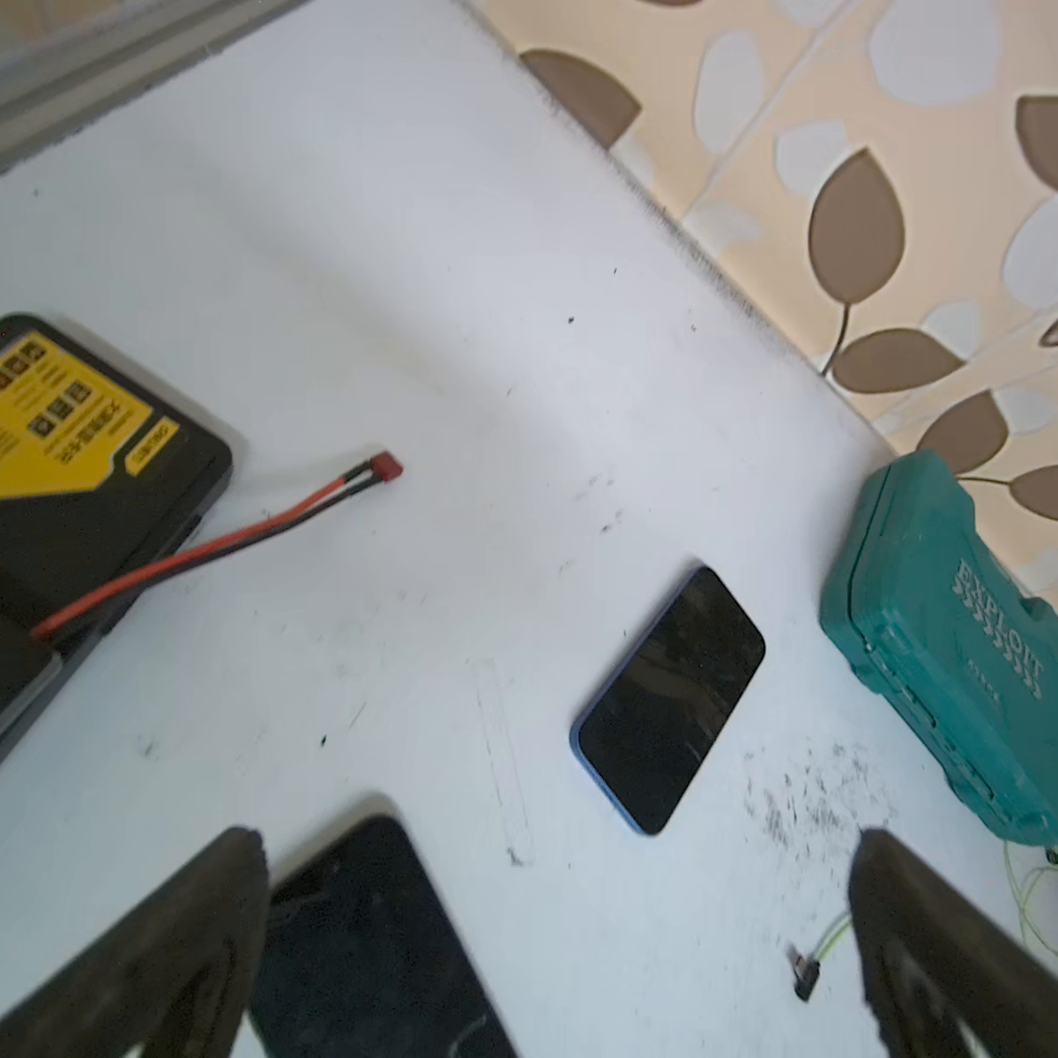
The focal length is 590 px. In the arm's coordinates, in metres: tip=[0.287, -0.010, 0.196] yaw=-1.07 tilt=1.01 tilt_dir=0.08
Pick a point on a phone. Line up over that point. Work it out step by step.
Phone: pixel (645, 733)
Spot straight below the gripper: (312, 830)
Error right in the picture ≈ 0.162 m
Error up in the picture ≈ 0.042 m
Picture right, in the arm's axes = (cos(yaw), sin(yaw)) = (cos(-1.07), sin(-1.07)) = (0.480, -0.877)
Picture up, in the arm's axes = (-sin(yaw), cos(yaw)) = (0.877, 0.480)
Move = error right × picture right + error up × picture up = 0.162 × (0.480, -0.877) + 0.042 × (0.877, 0.480) = (0.115, -0.122) m
Goal = tip + move = (0.287, -0.010) + (0.115, -0.122) = (0.402, -0.132) m
Distance to move = √(0.115² + (-0.122)²) = 0.168 m
Lined up to begin with (within 0.02 m)? 0.168 ≥ 0.02, so no
